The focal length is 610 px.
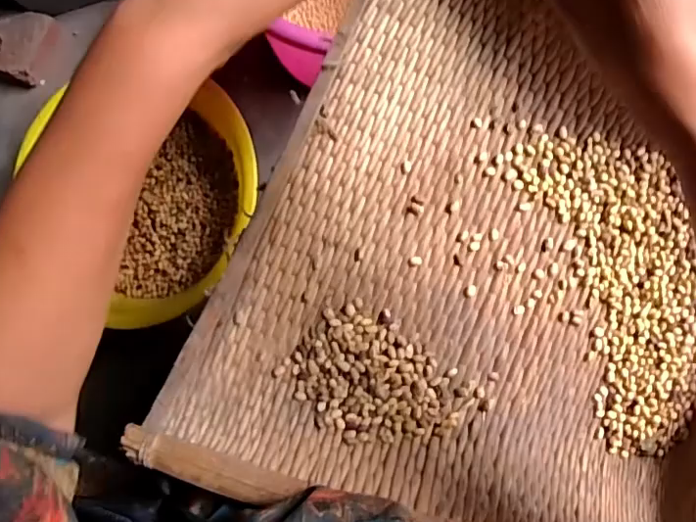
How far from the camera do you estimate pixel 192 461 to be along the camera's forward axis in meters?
0.367

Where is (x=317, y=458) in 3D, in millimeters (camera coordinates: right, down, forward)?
(-24, 133, 396)

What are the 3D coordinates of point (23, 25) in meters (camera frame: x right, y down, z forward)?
(-0.558, -0.374, 0.847)

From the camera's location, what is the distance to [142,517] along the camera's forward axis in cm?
35.0

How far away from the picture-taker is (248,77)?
88.0cm

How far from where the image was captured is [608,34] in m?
0.190

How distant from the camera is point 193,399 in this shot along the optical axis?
0.402m

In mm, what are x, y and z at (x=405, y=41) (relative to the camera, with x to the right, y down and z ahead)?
(40, -164, 430)

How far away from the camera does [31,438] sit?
0.799 feet

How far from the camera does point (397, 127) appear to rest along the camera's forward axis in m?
0.436

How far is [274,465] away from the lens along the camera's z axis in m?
0.386

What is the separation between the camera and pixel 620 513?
399 millimetres
